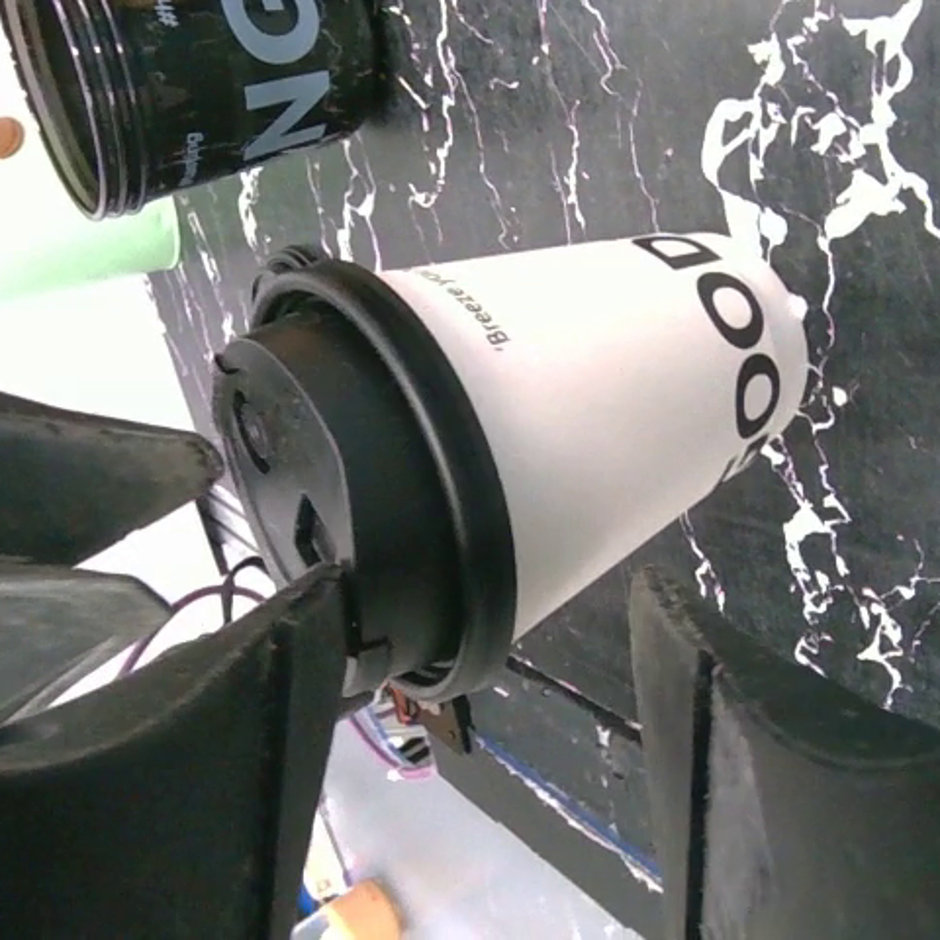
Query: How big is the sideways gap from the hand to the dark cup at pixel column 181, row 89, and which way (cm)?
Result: 9.4 left
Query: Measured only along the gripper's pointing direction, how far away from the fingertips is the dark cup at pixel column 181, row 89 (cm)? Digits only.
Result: 16.9
